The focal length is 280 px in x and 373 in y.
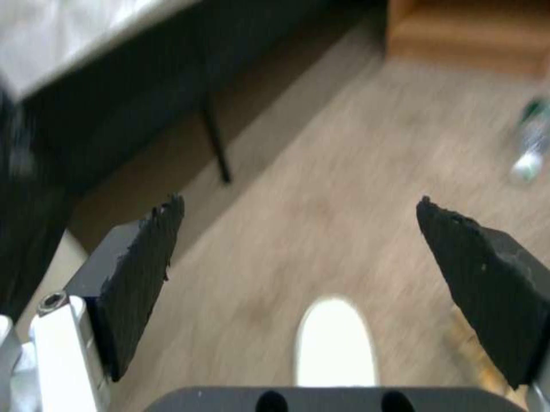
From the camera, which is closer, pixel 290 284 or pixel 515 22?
pixel 290 284

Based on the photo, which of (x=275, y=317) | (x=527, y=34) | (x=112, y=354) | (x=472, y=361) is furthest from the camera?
(x=527, y=34)

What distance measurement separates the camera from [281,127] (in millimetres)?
746

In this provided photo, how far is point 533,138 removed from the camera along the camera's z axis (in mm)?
519

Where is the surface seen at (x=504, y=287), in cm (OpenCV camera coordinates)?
(6.5, 1.8, 8.0)

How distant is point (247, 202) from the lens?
61.8 cm

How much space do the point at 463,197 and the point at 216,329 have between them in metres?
0.458

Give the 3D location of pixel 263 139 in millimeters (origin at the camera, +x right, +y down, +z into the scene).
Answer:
(-34, -133, 739)

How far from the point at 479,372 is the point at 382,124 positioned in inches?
17.05

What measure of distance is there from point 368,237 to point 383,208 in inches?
2.34

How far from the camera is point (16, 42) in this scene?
0.295 m

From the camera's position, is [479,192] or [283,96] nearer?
[479,192]

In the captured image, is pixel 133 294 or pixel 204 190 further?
pixel 204 190

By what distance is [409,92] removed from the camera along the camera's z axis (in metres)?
0.698

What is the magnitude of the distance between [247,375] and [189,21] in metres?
0.435

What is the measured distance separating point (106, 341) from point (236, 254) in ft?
1.544

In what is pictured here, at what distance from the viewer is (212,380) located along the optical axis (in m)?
0.420

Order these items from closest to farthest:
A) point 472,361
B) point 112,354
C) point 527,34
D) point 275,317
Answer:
point 112,354 < point 472,361 < point 275,317 < point 527,34

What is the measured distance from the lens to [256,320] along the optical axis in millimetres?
457

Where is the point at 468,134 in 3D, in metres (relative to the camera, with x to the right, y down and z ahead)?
(0.394, -0.111, 0.570)

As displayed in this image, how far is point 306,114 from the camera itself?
0.752m

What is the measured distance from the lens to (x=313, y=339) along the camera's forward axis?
382 mm

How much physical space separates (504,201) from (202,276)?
535 mm
